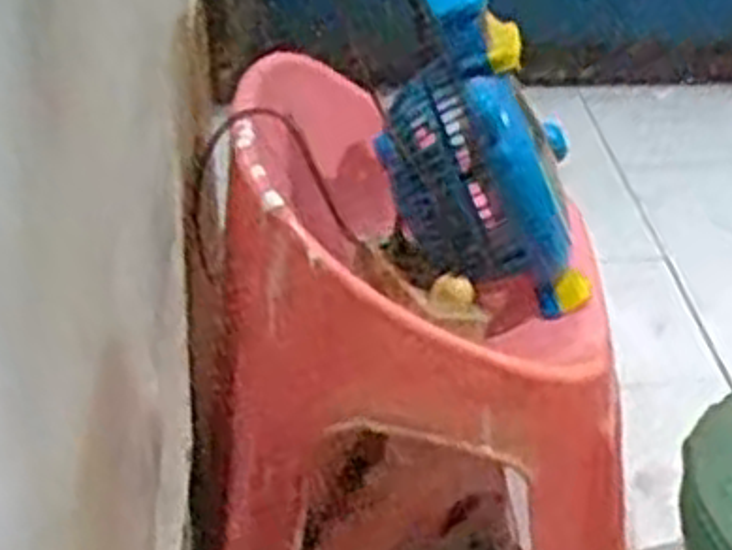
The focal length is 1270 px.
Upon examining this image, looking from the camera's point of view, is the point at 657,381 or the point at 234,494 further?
the point at 657,381

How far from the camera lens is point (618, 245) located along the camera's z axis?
5.731 feet

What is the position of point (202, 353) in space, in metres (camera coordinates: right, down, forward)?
(-0.133, 0.064, 1.058)

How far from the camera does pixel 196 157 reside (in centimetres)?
100.9

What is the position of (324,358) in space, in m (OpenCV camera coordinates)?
(-0.035, 0.073, 1.115)

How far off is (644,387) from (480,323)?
0.44 m

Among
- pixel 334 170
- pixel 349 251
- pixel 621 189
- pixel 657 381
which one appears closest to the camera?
pixel 349 251

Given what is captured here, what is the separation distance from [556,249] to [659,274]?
0.59 m

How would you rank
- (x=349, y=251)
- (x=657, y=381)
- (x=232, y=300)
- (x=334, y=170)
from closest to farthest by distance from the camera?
1. (x=232, y=300)
2. (x=349, y=251)
3. (x=334, y=170)
4. (x=657, y=381)

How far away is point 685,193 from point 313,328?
929mm

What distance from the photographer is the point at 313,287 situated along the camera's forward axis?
1063 millimetres

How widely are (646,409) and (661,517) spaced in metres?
0.14

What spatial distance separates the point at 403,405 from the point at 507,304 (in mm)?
137

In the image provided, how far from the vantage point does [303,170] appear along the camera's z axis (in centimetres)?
109.9

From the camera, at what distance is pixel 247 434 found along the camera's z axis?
3.702 feet

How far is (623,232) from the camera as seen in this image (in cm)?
176.8

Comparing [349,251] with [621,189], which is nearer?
[349,251]

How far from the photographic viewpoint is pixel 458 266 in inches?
44.21

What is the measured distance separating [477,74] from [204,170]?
23.6cm

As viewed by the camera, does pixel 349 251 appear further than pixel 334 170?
No

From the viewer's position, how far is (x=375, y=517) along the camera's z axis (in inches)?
47.94

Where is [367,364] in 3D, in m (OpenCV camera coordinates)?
(0.002, 0.080, 1.142)

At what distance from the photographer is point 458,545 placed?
1219 millimetres
